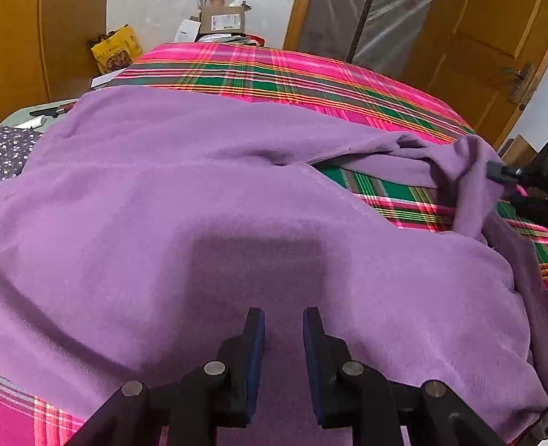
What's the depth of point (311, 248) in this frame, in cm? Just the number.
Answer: 16
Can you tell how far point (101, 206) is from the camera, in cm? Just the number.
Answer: 15
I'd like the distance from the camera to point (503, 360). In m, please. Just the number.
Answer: 0.12
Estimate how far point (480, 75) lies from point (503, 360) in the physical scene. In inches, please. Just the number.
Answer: 48
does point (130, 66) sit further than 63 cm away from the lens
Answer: No.
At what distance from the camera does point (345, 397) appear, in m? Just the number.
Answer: 0.06
